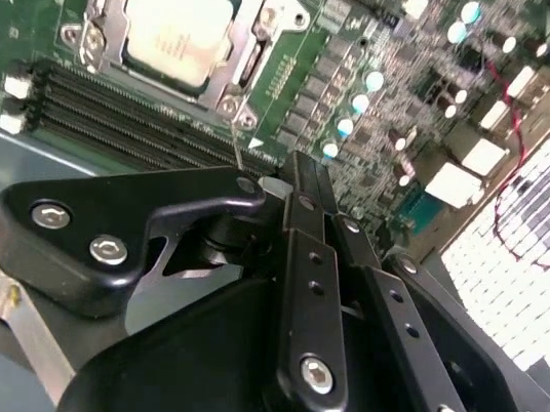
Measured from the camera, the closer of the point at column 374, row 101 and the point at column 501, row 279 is the point at column 501, row 279.
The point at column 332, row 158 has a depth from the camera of 0.22 meters.
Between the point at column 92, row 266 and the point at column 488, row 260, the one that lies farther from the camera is the point at column 488, row 260.
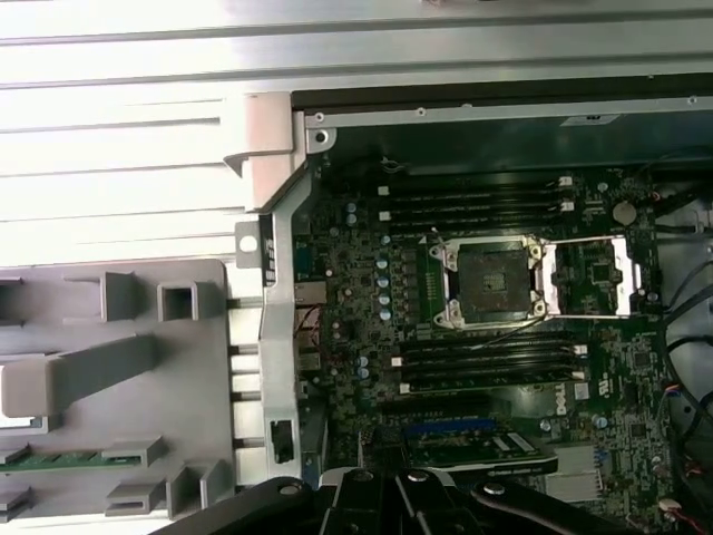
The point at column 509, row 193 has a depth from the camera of 0.37 meters.
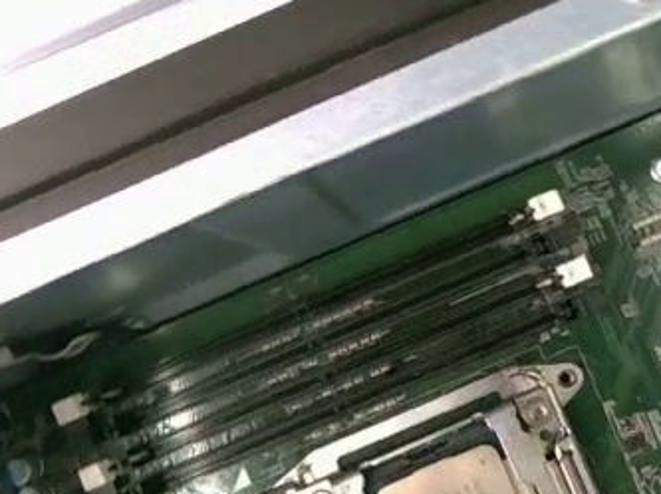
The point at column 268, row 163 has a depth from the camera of 0.09 meters.
